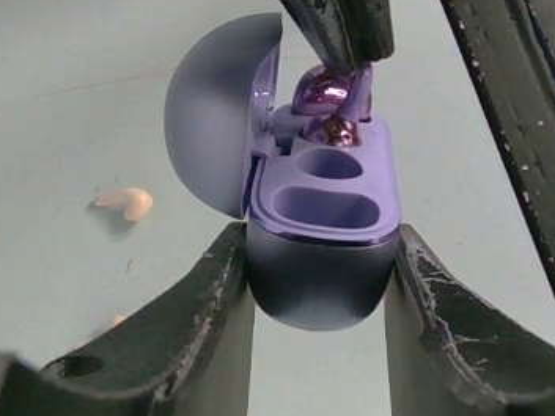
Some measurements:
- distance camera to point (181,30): 44.8 centimeters.
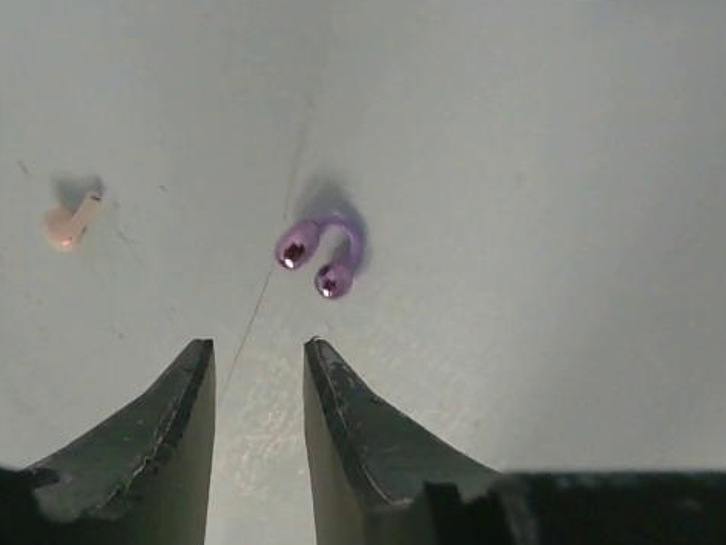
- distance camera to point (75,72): 23.3 centimeters.
